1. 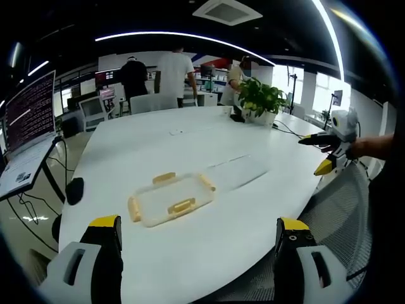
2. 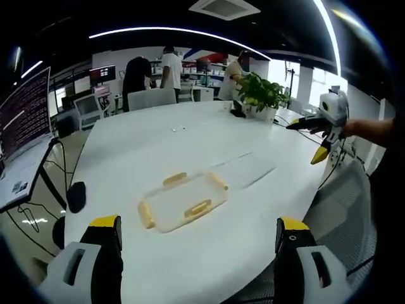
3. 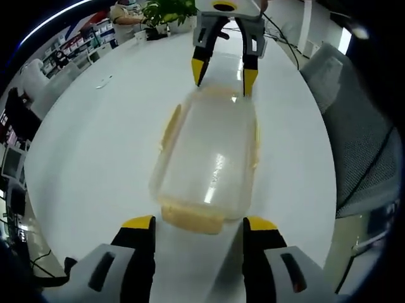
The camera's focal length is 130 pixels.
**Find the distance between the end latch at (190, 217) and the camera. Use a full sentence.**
Along the camera's viewing axis, the end latch at (190, 217) is 12.9 cm out.

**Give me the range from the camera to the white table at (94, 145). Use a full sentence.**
The white table at (94, 145) lies at roughly 18.3 cm from the camera.

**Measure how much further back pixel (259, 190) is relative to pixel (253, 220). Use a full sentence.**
The additional distance from the camera to pixel (259, 190), beyond pixel (253, 220), is 4.5 cm.

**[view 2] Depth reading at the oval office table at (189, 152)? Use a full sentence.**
The oval office table at (189, 152) appears at a camera distance of 45.4 cm.

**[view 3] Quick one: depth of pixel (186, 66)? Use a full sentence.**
The camera is separated from pixel (186, 66) by 27.2 cm.

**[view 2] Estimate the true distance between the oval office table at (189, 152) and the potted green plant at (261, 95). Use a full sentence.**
The distance of the oval office table at (189, 152) from the potted green plant at (261, 95) is about 65.5 cm.

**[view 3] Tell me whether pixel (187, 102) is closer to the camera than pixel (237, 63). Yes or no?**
Yes

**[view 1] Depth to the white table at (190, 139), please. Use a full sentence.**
From the lens, the white table at (190, 139) is about 57.8 cm away.

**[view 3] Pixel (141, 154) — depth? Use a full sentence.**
The camera is separated from pixel (141, 154) by 16.8 cm.

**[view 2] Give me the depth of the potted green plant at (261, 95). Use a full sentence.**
Relative to the camera, the potted green plant at (261, 95) sits at a depth of 75.2 cm.

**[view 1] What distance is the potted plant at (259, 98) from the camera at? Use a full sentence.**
From where the picture was taken, the potted plant at (259, 98) is about 76.4 cm away.

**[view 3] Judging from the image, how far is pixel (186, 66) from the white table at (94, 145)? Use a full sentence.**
The estimated distance from the white table at (94, 145) to pixel (186, 66) is 26.6 cm.

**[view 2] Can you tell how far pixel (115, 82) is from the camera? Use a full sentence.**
The depth at pixel (115, 82) is 277.3 cm.

